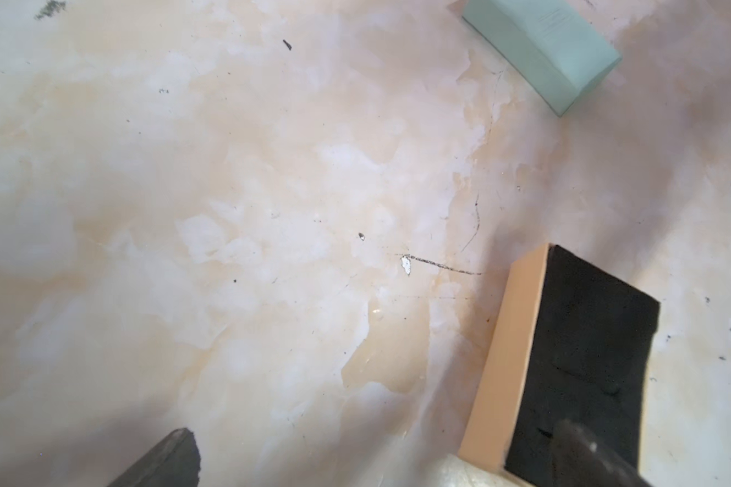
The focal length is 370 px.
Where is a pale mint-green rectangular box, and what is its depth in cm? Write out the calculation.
Position in the image: (542, 36)
Endpoints: (509, 62), (568, 4)
Apparent size = √((568 - 509)² + (62 - 4)²) = 83 px
Actual size ≈ 4.9 cm
Depth = focal length × actual size / apparent size = 370 × 4.9 / 83 = 21.8 cm
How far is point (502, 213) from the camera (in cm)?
17.3
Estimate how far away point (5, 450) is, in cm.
10.2
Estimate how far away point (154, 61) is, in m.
0.158
